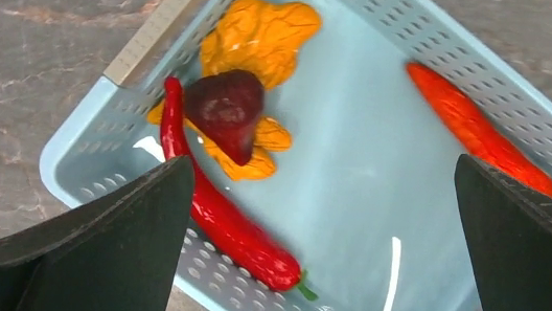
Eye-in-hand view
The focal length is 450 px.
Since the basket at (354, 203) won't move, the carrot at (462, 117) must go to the left in the image to meet it.
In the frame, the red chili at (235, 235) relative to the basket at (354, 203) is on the left.
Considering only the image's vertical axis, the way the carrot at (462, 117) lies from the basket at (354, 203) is up.
